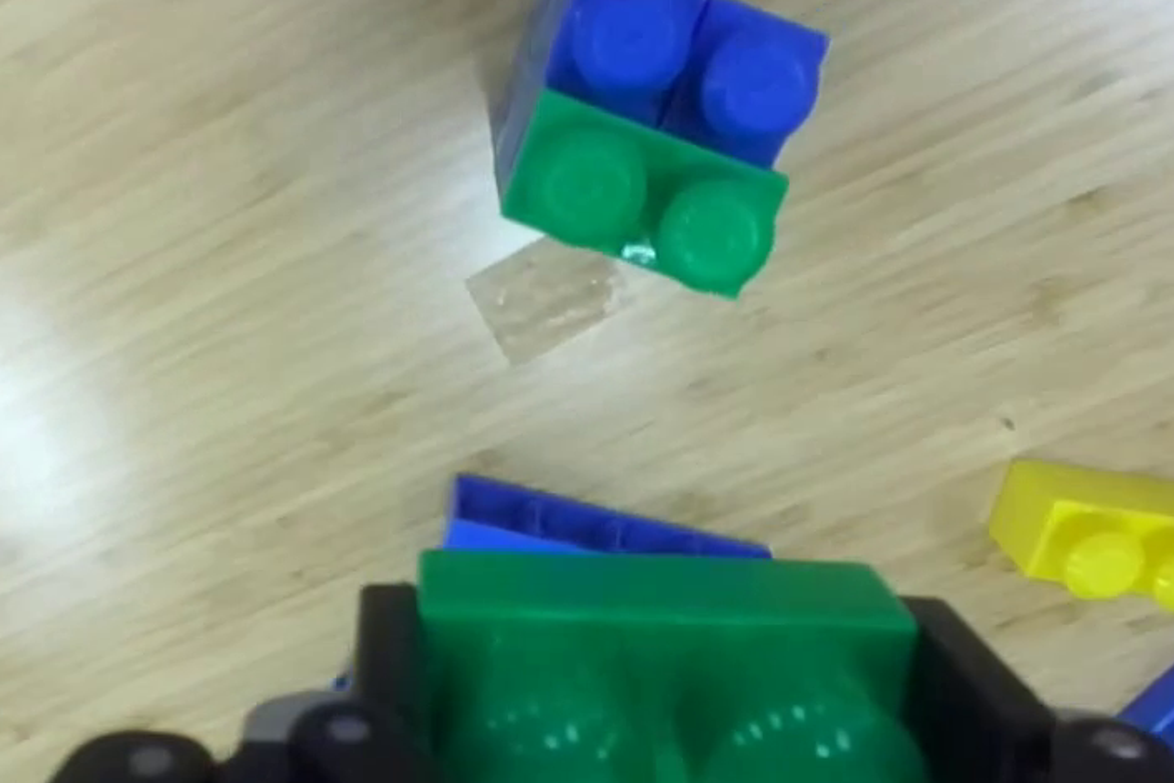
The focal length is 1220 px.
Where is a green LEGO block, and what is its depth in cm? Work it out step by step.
Location: (623, 190)
Endpoints: (518, 152), (772, 244)
Apparent span = √((772 − 518)² + (244 − 152)²) = 270 px
Actual span ≈ 6.2 cm
Depth = focal length × actual span ÷ apparent span = 1220 × 6.2 ÷ 270 = 28.0 cm
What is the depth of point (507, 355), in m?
0.45
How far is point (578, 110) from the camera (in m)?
0.28
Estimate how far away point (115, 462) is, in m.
0.47
